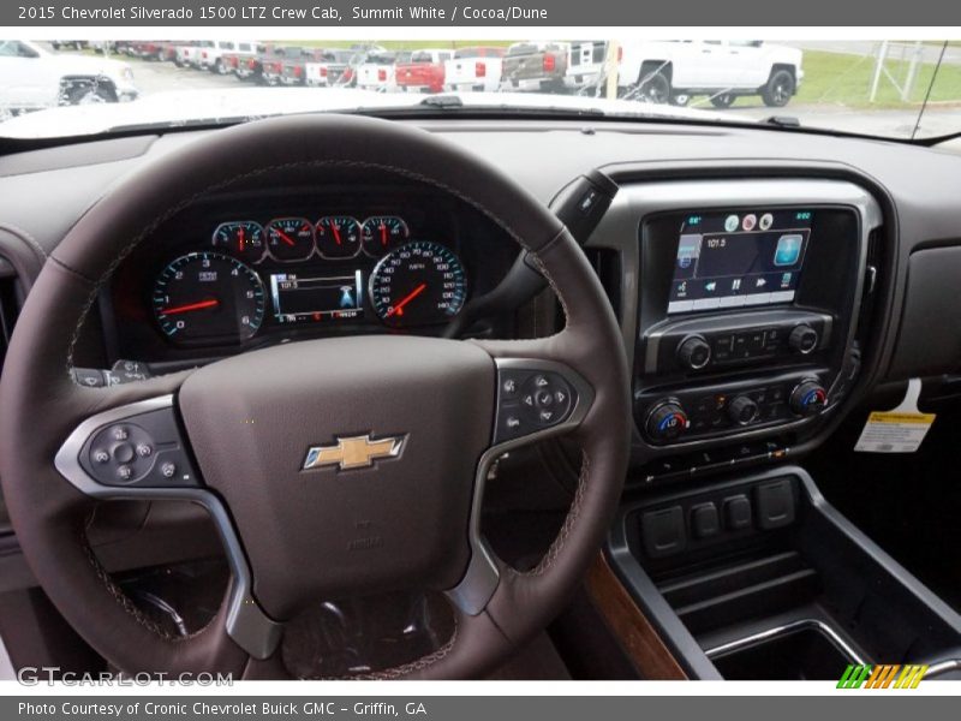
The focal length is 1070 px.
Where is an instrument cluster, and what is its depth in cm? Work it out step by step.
Location: (304, 278)
Edge pixels: (153, 290), (463, 266)
Apparent size = √((463 − 153)² + (290 − 266)²) = 311 px
True size ≈ 27.6 cm
Distance from the camera = focal length × true size / apparent size = 1070 × 27.6 / 311 = 95.0 cm
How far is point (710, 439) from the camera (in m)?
1.080
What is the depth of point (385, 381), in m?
0.772
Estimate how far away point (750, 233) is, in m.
1.040
